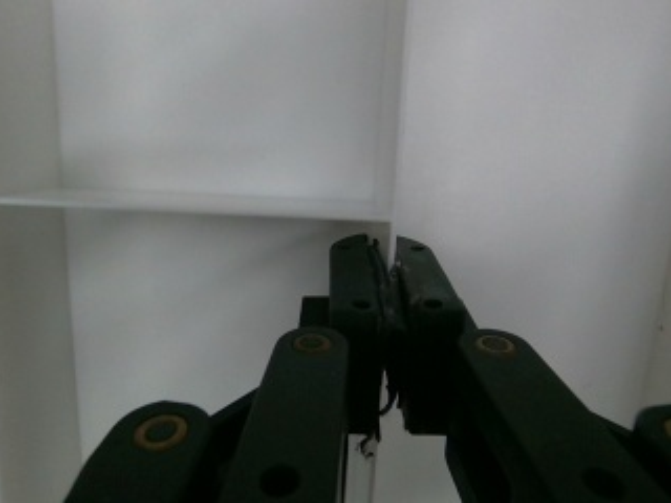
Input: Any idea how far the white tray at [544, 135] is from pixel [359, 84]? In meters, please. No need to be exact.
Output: Approximately 0.05 m.
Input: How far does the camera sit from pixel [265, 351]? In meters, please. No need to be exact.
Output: Somewhere near 0.12 m.
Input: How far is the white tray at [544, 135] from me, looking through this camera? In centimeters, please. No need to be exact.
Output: I'd say 11 cm.
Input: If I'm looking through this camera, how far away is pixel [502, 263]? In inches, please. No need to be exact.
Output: The depth is 5 in.
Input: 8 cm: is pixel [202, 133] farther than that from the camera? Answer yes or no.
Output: Yes.
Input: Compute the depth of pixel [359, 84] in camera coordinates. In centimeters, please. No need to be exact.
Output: Depth: 11 cm.
